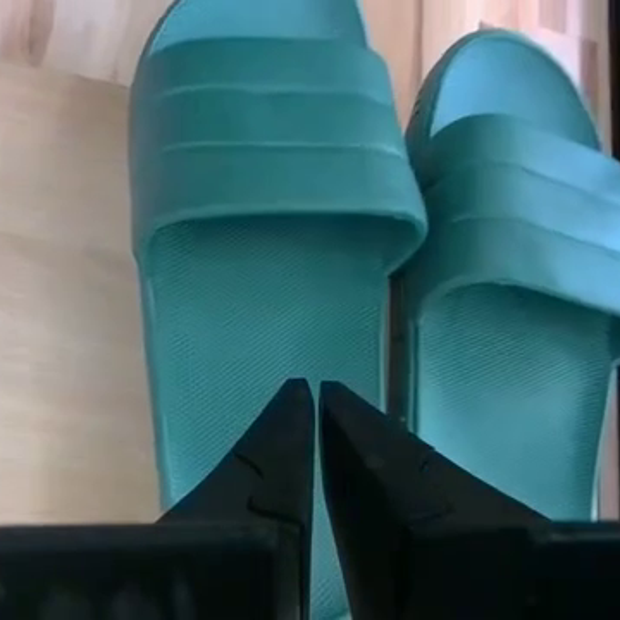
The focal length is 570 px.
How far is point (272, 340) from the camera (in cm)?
20.4
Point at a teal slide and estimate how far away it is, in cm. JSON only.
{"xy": [539, 285], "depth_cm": 19.1}
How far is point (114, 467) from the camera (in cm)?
20.9
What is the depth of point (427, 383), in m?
0.213
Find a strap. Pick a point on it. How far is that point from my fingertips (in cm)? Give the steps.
Where the fingertips would meet: at (327, 403), depth ≈ 10.9 cm
Strap: at (267, 138), depth ≈ 19.0 cm
Forward = object depth − fingertip depth = 19.0 − 10.9 = 8.1 cm
Right of the fingertips ≈ -1.2 cm
Down from the fingertips ≈ -7.5 cm
Total distance = √(forward² + right² + down²) = √(8.1² + (-1.2)² + (-7.5)²) = 11.1 cm
